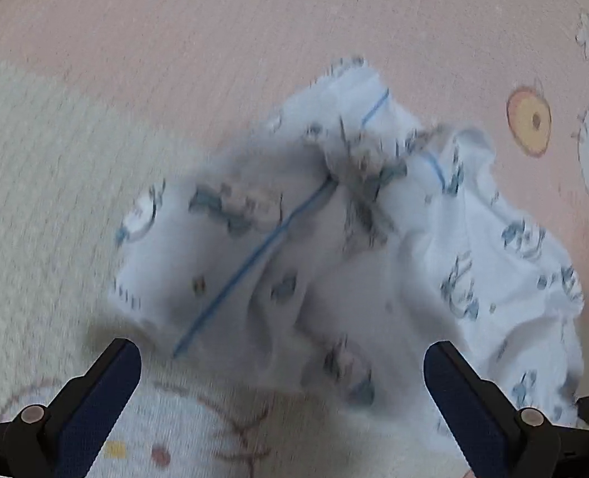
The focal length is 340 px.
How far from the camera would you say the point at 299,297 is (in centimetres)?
17.0

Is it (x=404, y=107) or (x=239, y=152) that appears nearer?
(x=239, y=152)

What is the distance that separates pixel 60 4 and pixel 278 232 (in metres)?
0.247

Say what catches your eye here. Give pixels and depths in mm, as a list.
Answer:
- garment [342,252]: 186 mm
- blanket [239,270]: 165 mm

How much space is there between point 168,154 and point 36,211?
7.9 centimetres

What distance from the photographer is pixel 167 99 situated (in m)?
0.184

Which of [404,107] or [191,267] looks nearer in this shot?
[191,267]

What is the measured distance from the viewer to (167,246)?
15.7 centimetres

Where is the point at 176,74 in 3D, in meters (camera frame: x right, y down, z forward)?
(-0.074, -0.105, 0.192)

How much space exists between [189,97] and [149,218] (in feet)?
0.271

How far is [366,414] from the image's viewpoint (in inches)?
6.28

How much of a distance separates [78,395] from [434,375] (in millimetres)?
111

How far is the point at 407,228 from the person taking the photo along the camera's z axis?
0.664 ft

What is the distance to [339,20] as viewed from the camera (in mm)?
237

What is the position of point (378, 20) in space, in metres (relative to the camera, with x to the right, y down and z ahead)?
(0.071, -0.182, 0.238)

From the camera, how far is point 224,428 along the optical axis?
0.140 metres

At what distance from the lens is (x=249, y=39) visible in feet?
0.715
